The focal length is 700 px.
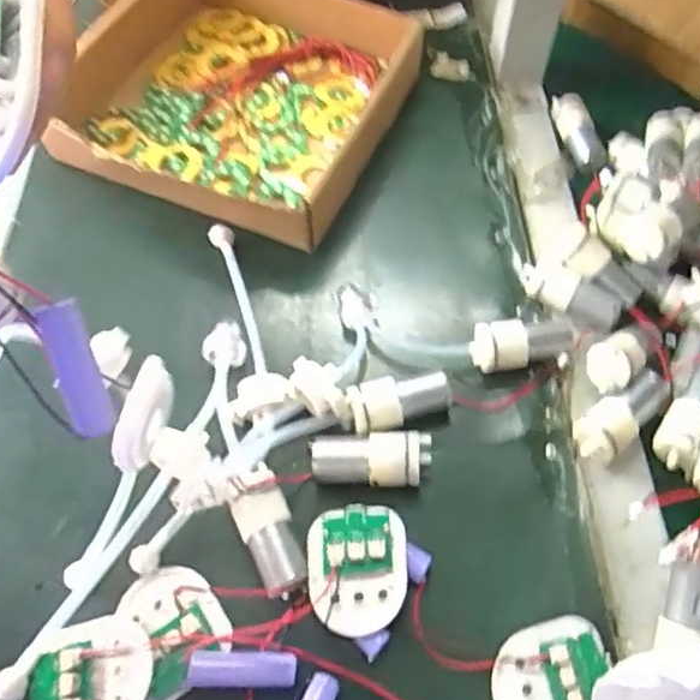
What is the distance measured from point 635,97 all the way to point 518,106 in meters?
0.129

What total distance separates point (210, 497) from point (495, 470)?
16.0 cm

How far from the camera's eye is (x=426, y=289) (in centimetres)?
47.1

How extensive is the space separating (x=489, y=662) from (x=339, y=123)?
1.248 ft

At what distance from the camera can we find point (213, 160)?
508mm

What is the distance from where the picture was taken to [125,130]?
0.529 meters

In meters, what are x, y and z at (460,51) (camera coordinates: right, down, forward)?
(0.094, -0.257, 0.570)

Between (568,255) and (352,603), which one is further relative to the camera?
(568,255)

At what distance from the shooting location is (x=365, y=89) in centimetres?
54.1

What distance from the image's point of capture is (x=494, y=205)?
49.3cm

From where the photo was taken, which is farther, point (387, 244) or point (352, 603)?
point (387, 244)

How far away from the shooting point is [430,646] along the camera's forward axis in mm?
370

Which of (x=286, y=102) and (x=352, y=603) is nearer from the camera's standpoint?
(x=352, y=603)

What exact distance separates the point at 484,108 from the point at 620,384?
0.867ft

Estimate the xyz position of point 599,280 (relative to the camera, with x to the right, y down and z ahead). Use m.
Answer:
(0.164, -0.046, 0.442)

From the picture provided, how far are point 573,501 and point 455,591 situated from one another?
0.271 ft

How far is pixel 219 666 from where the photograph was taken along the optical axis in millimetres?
362

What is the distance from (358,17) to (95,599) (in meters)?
0.445

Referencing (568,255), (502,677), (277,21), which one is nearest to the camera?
(502,677)

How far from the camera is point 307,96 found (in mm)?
539

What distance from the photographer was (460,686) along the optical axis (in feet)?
1.194

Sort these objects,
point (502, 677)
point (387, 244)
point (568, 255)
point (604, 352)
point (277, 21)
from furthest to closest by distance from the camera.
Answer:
1. point (277, 21)
2. point (387, 244)
3. point (568, 255)
4. point (604, 352)
5. point (502, 677)

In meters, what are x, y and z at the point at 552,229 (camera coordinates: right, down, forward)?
(0.142, -0.084, 0.470)
